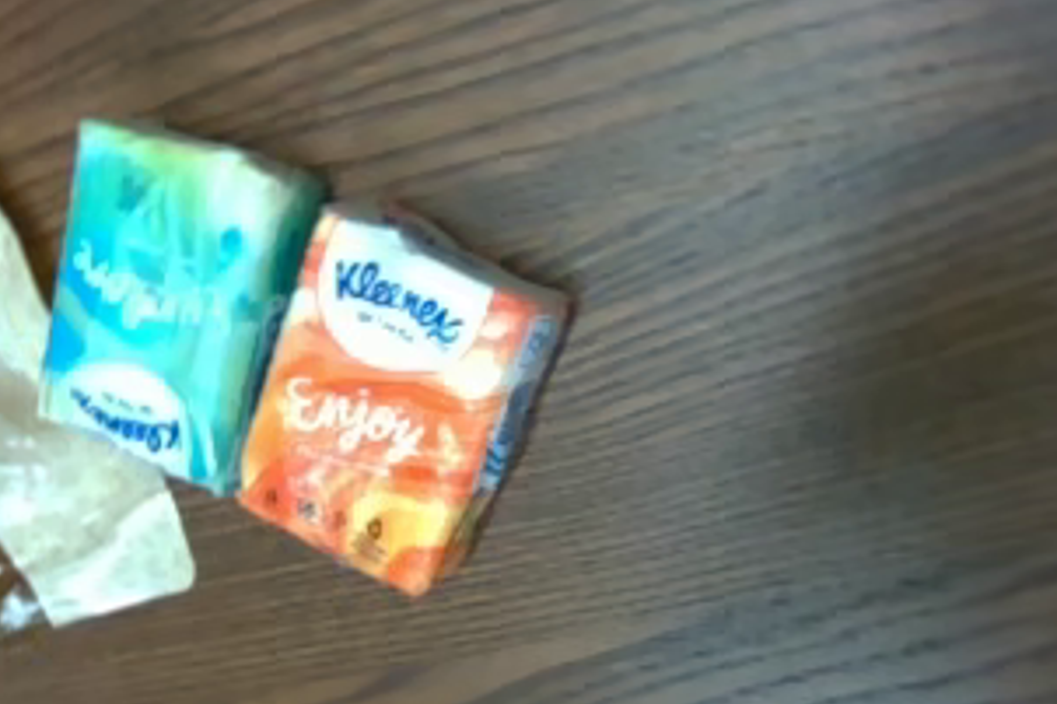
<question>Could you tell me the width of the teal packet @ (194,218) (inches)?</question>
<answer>2.0 inches</answer>
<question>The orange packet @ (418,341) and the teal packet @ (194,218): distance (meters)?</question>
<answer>0.058 meters</answer>
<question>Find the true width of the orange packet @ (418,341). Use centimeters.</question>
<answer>5.5 centimeters</answer>
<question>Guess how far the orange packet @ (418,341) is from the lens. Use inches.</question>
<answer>9.2 inches</answer>
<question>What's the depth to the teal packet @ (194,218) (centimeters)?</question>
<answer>24.7 centimeters</answer>
